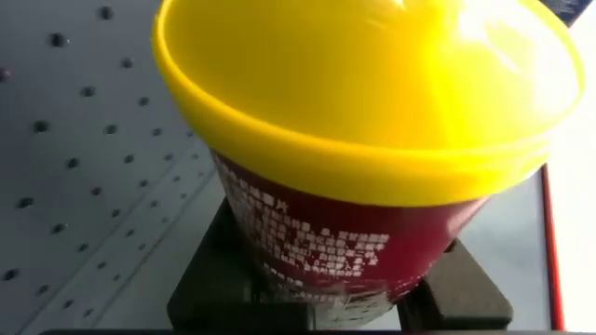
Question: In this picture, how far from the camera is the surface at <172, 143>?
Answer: 22.8 cm

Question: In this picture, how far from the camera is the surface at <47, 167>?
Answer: 14.8 cm

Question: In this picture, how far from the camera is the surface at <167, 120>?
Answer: 21.6 cm

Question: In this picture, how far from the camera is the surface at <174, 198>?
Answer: 24.7 cm

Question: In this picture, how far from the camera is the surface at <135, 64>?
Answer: 17.7 cm

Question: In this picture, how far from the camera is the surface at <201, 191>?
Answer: 27.4 cm

